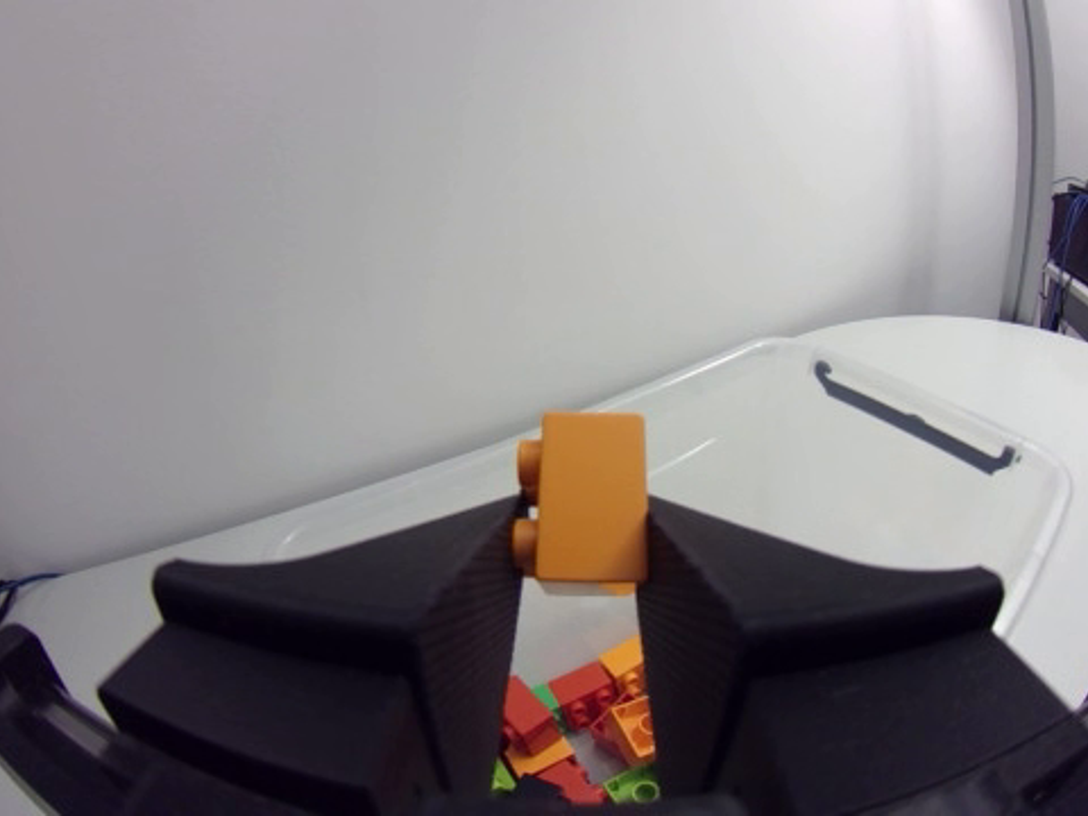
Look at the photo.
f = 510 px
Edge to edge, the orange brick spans 0.021 m.
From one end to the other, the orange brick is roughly 0.032 m.
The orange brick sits 0.094 m from the camera.
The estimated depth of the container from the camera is 0.198 m.
